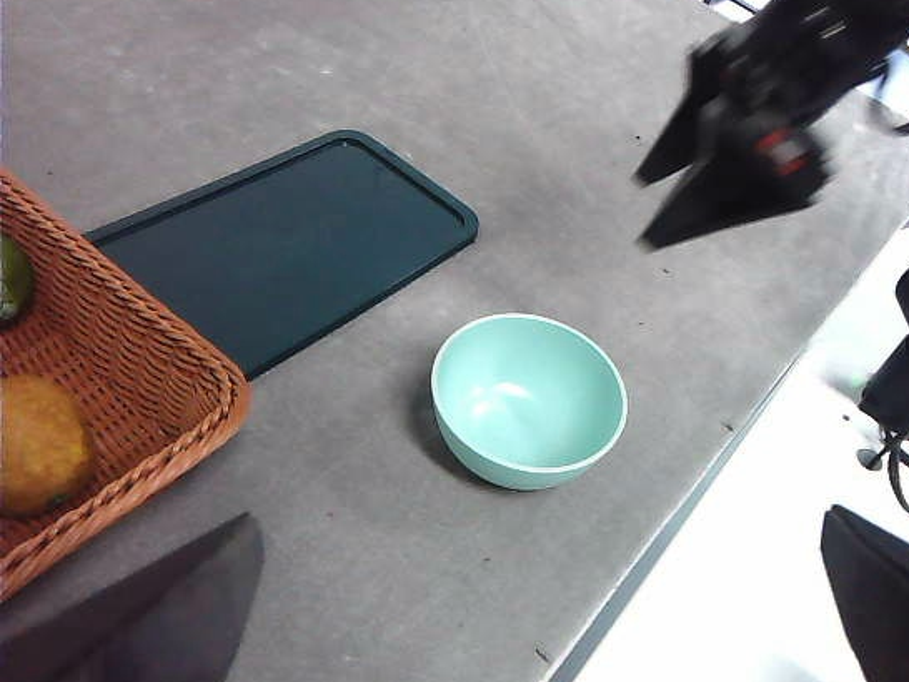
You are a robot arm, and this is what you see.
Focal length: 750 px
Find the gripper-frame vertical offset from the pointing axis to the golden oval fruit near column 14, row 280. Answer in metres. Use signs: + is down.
0.042
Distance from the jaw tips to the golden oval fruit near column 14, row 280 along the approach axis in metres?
0.306
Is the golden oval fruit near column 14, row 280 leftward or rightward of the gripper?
left
